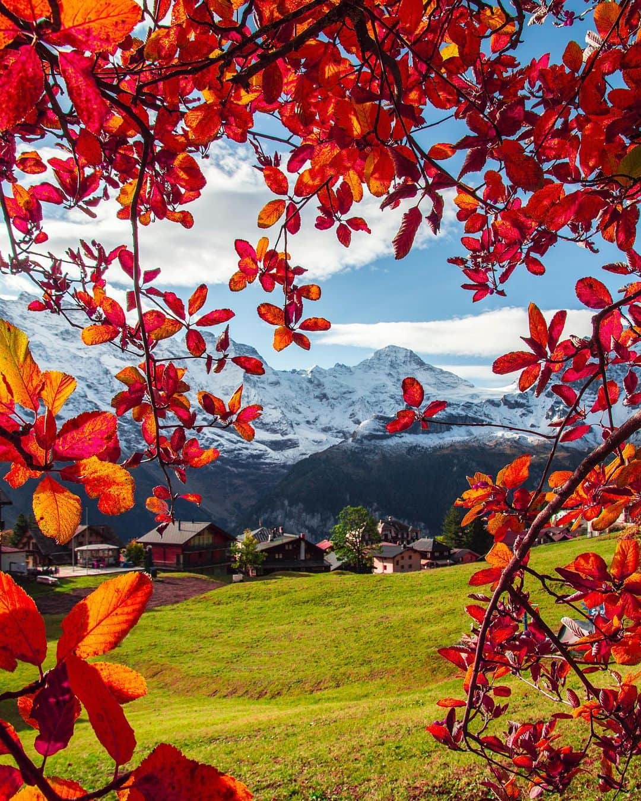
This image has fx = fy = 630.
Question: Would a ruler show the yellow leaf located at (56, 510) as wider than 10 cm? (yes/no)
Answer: No.

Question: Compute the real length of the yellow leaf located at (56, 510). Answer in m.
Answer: 0.065

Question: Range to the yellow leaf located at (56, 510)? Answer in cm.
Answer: 58.6

